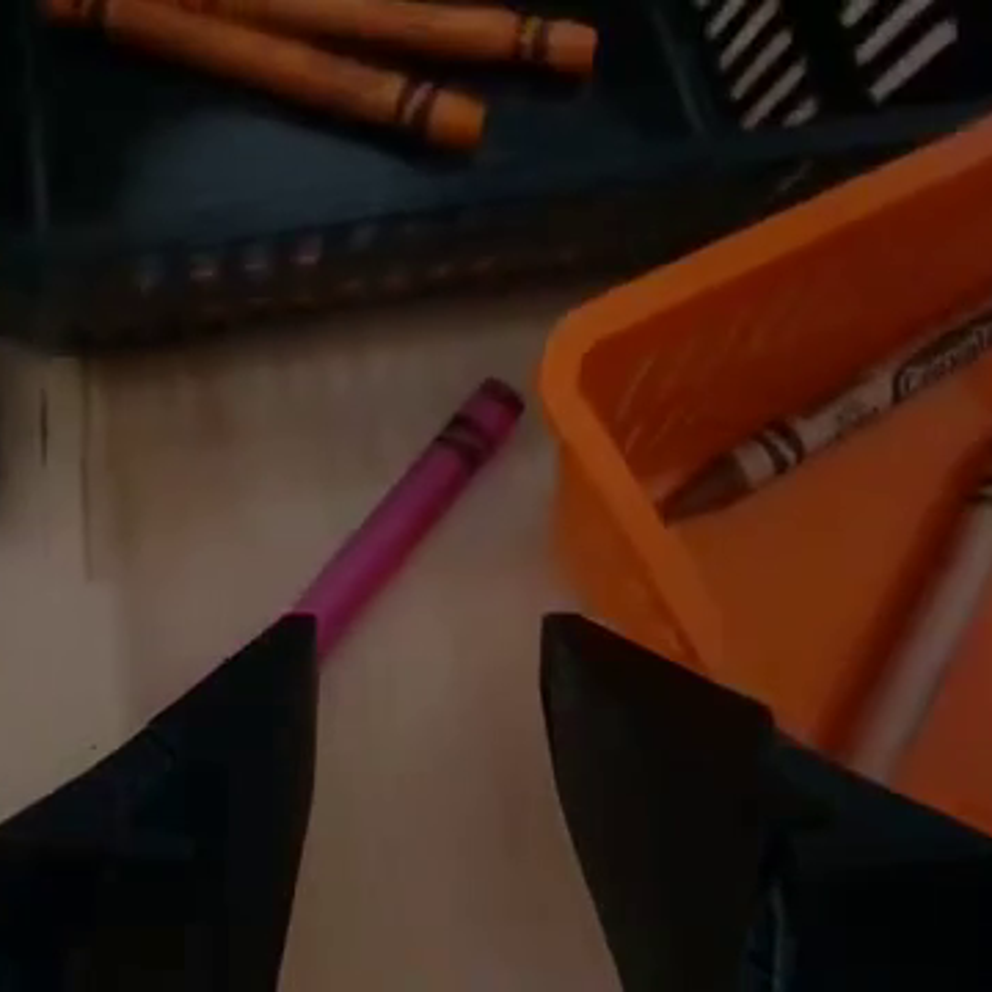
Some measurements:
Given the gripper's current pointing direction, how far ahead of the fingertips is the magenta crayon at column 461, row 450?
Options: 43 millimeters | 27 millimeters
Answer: 43 millimeters
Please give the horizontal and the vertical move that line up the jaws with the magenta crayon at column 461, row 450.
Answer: Right: 5 millimeters, up: 14 millimeters
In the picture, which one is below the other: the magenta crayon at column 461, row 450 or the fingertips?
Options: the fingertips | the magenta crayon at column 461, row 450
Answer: the fingertips
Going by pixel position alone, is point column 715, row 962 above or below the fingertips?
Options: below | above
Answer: below
